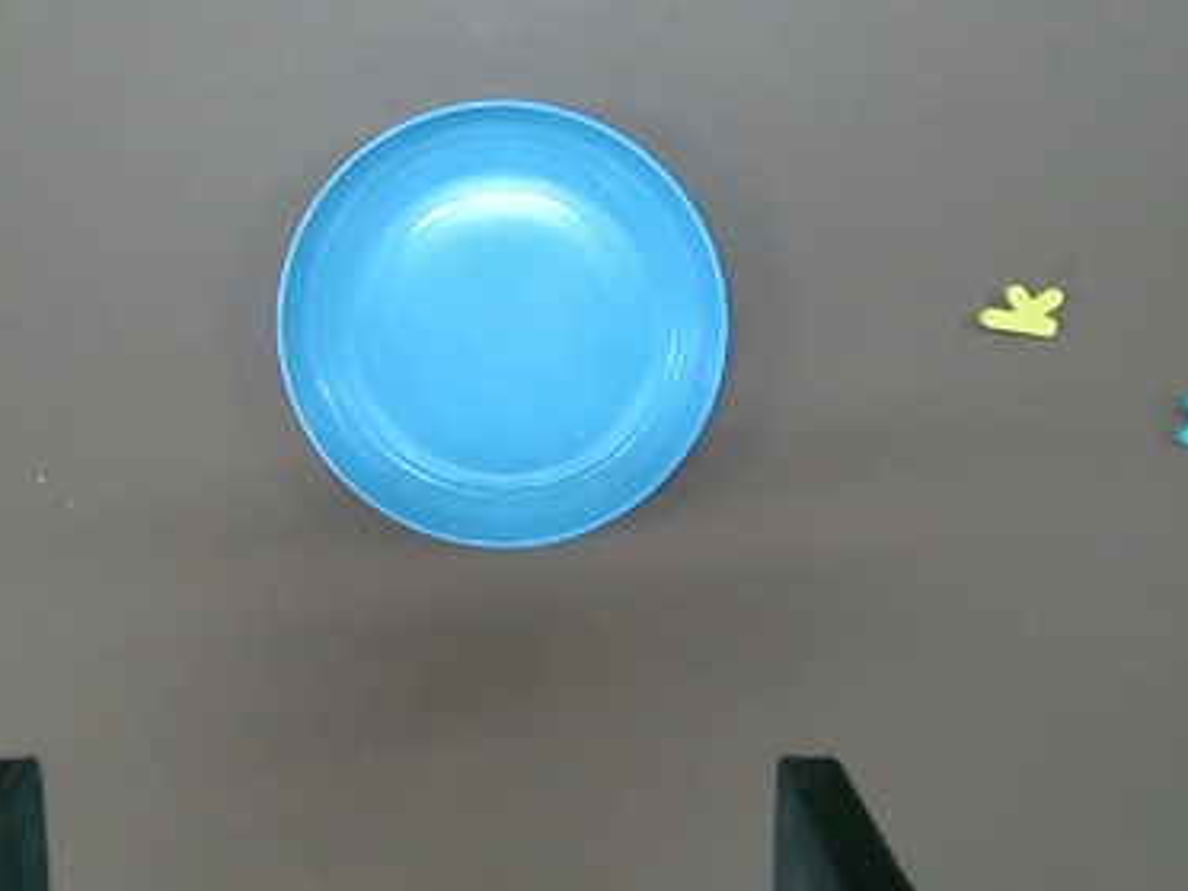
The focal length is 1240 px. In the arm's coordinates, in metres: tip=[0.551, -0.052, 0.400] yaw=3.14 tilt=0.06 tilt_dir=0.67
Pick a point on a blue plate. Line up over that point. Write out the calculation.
Blue plate: pixel (499, 301)
Going straight down, the gripper lands at: (511, 343)
Error right in the image ≈ -0.005 m
Error up in the image ≈ 0.019 m
Image right, in the arm's axes = (cos(yaw), sin(yaw)) = (cos(3.14), sin(3.14)) = (-1.000, 0.002)
Image up, in the arm's axes = (-sin(yaw), cos(yaw)) = (-0.002, -1.000)
Move = error right × image right + error up × image up = -0.005 × (-1.000, 0.002) + 0.019 × (-0.002, -1.000) = (0.005, -0.019) m
Target = tip + move = (0.551, -0.052) + (0.005, -0.019) = (0.556, -0.071) m
Length of the move = √(0.005² + (-0.019)²) = 0.01965 m
Lined up to begin with (within 0.02 m)? 0.01965 < 0.02, so yes
